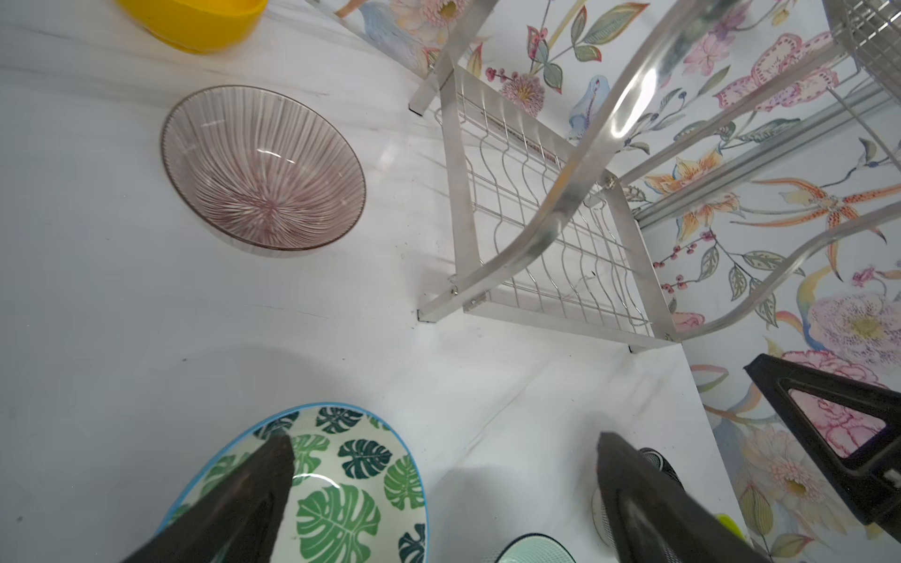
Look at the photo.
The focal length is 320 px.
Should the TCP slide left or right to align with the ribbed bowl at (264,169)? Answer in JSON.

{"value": "left"}

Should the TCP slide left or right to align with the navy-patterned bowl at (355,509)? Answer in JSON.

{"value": "left"}

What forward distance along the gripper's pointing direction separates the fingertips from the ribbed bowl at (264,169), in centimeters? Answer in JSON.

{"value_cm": 18.7}

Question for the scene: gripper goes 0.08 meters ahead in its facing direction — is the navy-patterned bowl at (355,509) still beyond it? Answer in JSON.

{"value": false}

